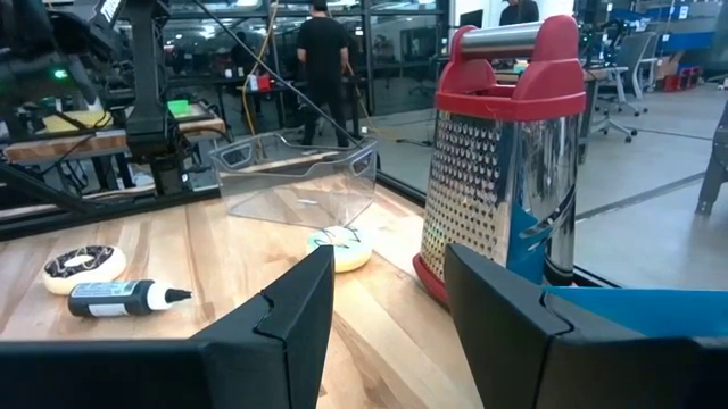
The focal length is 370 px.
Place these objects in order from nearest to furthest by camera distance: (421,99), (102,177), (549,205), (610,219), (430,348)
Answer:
(549,205)
(430,348)
(102,177)
(610,219)
(421,99)

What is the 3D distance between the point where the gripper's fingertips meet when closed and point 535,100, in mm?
206

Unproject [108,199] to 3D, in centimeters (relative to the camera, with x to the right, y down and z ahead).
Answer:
(-47.9, -0.9, 69.1)

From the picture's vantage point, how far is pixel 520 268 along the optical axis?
0.974ft

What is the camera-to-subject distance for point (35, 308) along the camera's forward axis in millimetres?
408

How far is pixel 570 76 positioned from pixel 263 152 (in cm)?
54.3

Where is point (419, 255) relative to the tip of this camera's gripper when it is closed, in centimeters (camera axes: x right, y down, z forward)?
(5.1, 3.7, 29.8)

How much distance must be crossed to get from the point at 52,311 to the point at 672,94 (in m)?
7.148

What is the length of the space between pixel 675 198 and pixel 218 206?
3.144 meters

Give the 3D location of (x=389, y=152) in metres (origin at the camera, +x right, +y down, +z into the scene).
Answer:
(0.283, -0.557, 4.026)

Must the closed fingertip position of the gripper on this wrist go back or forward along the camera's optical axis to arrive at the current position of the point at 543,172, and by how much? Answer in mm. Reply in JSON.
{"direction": "forward", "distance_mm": 166}

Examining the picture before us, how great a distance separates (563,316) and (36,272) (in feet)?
2.069

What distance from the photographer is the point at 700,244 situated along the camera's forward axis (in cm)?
203.0

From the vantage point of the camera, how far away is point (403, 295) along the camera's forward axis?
39.3 cm

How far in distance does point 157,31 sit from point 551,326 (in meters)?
0.773

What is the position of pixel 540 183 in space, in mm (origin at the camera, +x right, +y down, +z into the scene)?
(133, -16, 278)

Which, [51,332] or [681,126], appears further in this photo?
[681,126]

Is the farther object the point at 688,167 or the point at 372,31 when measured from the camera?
the point at 372,31

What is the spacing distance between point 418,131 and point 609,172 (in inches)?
89.10

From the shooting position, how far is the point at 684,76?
4.753m

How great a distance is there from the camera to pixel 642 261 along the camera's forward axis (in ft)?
6.293

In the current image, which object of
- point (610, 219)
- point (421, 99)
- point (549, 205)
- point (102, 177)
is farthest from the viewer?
point (421, 99)

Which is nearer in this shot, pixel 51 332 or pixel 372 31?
pixel 51 332

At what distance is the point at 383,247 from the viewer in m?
0.494

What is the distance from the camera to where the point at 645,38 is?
421.0 cm

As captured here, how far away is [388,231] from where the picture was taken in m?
0.537

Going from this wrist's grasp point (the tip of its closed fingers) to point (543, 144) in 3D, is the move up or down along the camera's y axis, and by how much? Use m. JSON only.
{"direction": "up", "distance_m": 0.062}
